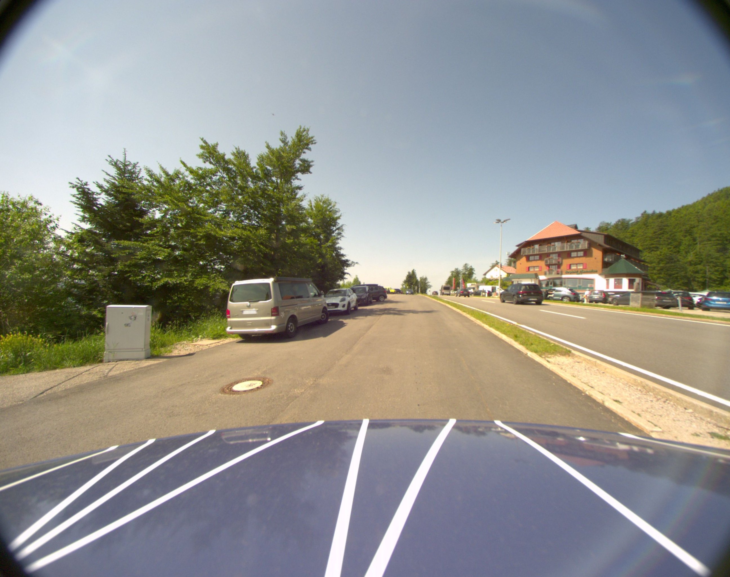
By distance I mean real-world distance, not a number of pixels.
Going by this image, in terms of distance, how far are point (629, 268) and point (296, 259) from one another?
69.3m

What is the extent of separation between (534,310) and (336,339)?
42.5 ft

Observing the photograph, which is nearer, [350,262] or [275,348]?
[275,348]

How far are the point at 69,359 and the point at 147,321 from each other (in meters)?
1.65

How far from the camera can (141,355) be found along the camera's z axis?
20.4 feet

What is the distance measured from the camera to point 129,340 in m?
6.13

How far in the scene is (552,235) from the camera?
6332 centimetres

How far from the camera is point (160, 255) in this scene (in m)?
10.5

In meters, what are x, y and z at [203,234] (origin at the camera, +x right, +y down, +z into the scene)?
(-6.25, -2.17, 9.83)

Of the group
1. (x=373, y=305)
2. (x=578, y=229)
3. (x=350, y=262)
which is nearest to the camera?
(x=373, y=305)

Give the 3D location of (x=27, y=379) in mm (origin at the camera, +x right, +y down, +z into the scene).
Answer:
(-7122, 1841, 5382)

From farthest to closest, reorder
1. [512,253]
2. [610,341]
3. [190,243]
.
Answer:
[512,253] → [190,243] → [610,341]

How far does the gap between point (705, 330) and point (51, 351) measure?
18.8m

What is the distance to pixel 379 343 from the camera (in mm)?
7507

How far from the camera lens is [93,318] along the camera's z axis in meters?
11.0

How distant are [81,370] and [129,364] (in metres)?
0.87

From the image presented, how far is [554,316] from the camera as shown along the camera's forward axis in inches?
493

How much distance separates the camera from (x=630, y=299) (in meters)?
14.3

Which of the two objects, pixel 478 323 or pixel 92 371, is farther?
pixel 478 323

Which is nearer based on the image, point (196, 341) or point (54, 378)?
point (54, 378)

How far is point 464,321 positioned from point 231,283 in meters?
10.5

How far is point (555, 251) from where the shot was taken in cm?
6416

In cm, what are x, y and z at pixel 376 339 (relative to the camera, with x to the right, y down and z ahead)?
(32, 152, 807)
